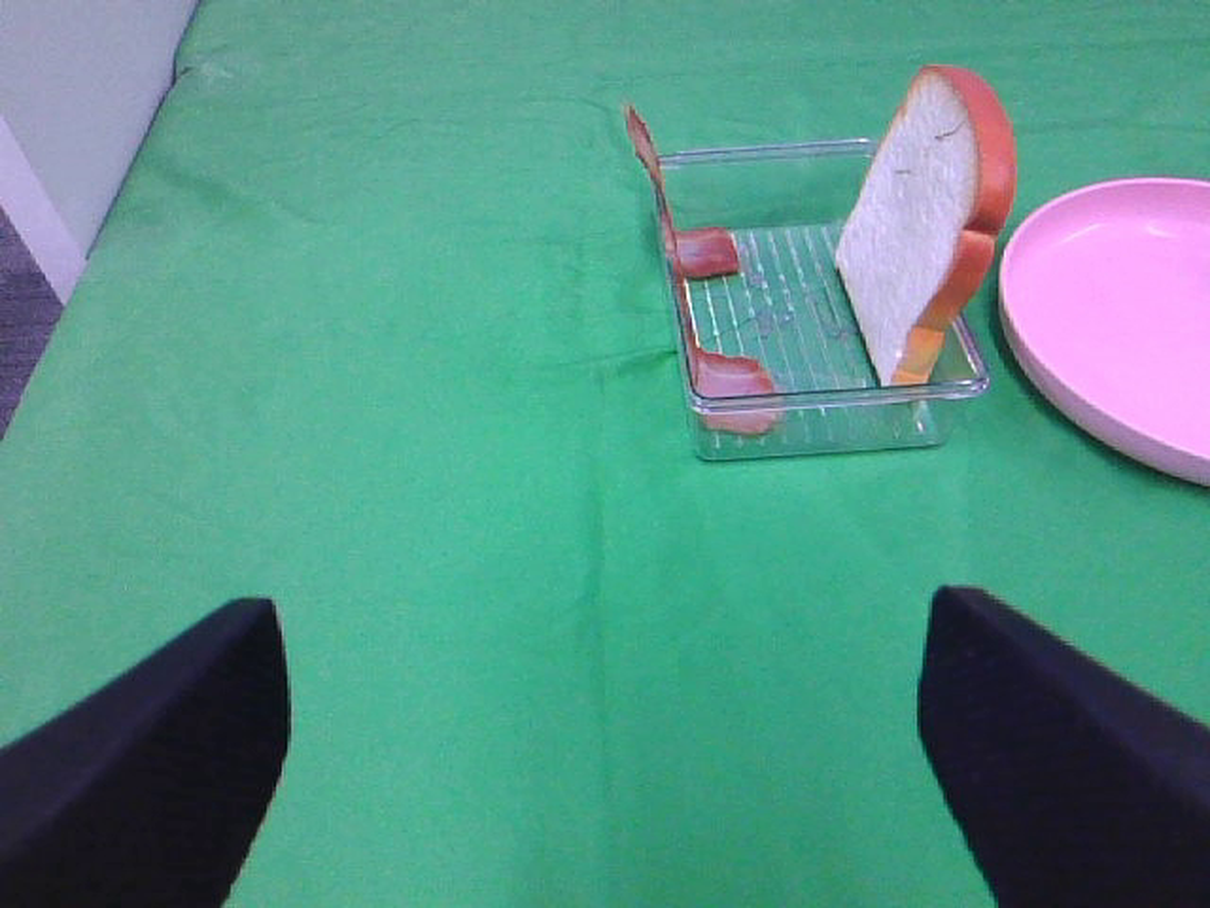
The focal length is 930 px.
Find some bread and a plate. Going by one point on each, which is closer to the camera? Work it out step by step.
Bread: pixel (931, 212), depth: about 42.4 cm
Plate: pixel (1106, 265), depth: about 51.6 cm
Comparison: 42.4 < 51.6
Answer: bread
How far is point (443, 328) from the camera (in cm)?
51.2
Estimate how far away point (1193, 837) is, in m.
0.071
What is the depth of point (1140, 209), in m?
0.530
